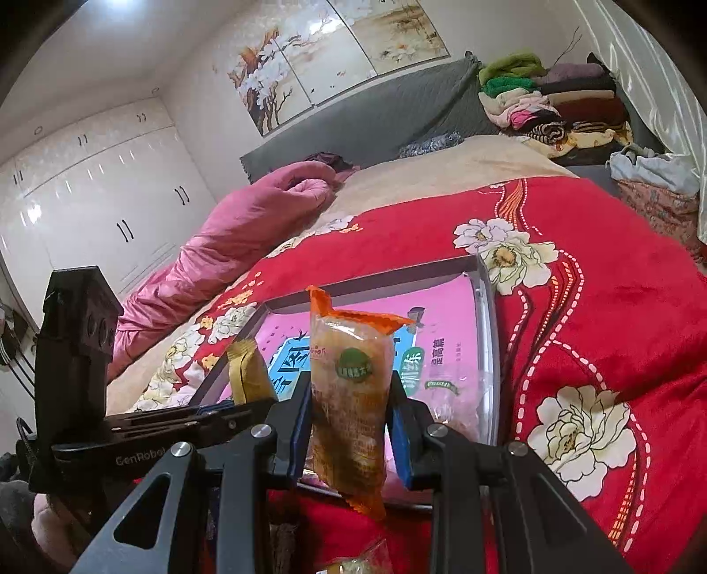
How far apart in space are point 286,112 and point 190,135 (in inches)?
51.09

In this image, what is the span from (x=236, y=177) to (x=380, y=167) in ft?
5.556

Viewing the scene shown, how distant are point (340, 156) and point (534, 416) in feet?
6.521

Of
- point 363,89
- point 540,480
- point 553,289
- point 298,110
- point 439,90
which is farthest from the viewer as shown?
point 298,110

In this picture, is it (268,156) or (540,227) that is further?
(268,156)

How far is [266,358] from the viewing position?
32.0cm

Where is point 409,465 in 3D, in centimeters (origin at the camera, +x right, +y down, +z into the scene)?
(1.7, 4.6, 6.9)

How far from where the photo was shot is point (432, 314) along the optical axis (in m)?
0.247

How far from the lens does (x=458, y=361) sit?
192 mm

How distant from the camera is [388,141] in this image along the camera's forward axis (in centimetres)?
167.8

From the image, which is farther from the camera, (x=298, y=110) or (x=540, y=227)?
(x=298, y=110)

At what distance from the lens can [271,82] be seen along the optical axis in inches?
67.96

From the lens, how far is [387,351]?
87mm

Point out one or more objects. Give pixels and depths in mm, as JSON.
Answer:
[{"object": "grey headboard", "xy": [376, 118], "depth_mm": 1627}, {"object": "pink quilt", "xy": [230, 238], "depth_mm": 756}]

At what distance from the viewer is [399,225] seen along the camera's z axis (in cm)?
48.2

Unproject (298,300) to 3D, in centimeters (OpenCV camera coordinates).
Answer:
(-7.1, -1.2, 36.6)

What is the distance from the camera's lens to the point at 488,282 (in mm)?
205

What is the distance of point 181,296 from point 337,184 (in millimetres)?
1180
